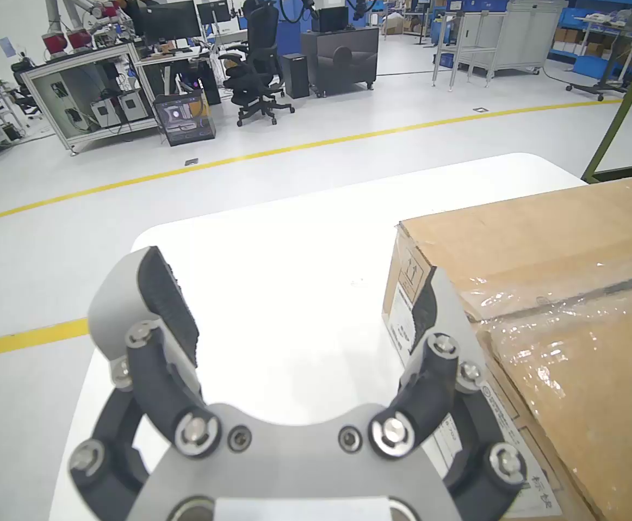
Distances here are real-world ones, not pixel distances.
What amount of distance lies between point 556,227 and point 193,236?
0.55 metres

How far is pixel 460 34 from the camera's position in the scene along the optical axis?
3.05 metres

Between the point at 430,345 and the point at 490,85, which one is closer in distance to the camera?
the point at 430,345

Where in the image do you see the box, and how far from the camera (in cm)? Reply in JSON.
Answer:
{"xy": [552, 315], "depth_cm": 16.4}

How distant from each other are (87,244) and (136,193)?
0.58m

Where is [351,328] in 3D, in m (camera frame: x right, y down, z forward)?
(0.048, 0.093, 0.365)

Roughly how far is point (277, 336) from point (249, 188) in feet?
5.51

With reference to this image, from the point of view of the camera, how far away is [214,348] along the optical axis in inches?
13.79

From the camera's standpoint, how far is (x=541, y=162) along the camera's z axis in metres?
0.64

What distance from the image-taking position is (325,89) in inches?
133.05

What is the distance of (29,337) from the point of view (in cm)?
105.8

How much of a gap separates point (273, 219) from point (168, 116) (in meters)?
2.67

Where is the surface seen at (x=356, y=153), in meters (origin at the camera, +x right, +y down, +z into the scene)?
(0.333, -0.879, 2.141)

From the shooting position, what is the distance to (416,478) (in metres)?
0.06

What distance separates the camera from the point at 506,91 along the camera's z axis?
3198mm

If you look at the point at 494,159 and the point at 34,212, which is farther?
the point at 34,212

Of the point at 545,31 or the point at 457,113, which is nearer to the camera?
the point at 457,113

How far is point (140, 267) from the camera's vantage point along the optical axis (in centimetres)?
8.9
